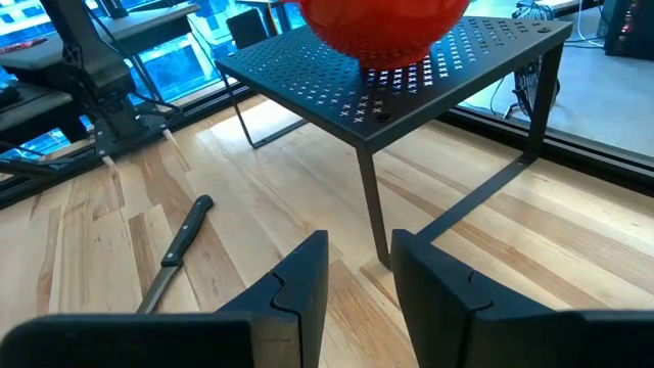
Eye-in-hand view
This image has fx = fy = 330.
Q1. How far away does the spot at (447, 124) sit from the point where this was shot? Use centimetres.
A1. 44.5 cm

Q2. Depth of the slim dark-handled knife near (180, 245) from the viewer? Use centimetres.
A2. 35.3 cm

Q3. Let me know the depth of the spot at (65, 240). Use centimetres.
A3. 42.4 cm

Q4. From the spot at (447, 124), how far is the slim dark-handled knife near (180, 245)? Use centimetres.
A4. 36.0 cm

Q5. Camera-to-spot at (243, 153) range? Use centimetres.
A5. 50.4 cm

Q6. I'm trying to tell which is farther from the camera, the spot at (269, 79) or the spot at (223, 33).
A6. the spot at (223, 33)

